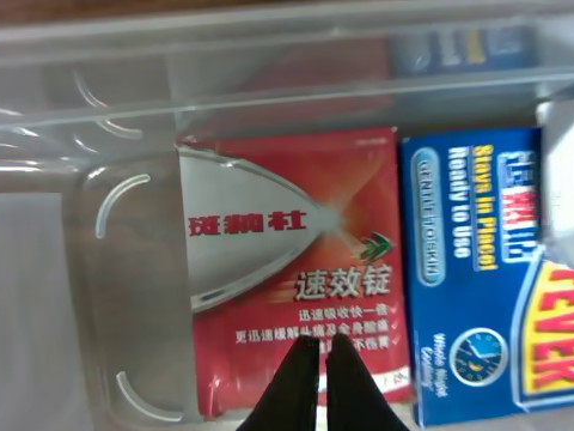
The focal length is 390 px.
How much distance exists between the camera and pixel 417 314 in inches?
4.96

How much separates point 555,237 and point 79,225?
0.172 metres

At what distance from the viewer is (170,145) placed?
0.155 m

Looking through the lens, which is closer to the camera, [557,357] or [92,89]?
[557,357]

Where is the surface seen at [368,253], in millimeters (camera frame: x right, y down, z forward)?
(26, 12, 119)

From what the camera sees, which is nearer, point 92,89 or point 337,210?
point 337,210

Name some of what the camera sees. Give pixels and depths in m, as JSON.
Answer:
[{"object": "red box", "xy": [276, 240], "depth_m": 0.119}]

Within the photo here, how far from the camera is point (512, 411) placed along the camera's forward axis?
13.0 cm

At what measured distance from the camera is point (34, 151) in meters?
0.156

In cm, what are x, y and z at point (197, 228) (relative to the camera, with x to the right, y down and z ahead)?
(-2.7, 0.4, 12.2)

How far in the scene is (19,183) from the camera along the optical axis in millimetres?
157

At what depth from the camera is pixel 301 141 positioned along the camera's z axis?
0.396 ft

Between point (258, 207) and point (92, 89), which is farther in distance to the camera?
point (92, 89)

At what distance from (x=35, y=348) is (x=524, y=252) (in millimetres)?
188

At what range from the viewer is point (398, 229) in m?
0.122

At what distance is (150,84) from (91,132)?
0.029m

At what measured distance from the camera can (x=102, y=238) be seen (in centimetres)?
15.8

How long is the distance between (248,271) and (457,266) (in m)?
0.069
